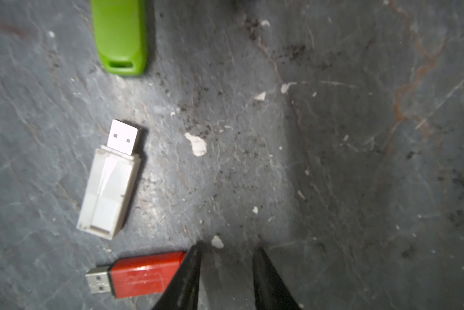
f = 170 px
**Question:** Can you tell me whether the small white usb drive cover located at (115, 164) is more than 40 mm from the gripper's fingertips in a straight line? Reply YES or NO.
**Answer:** YES

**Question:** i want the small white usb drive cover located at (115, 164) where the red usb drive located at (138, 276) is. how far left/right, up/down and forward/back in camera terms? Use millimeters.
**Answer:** right 5 mm, down 56 mm and forward 11 mm

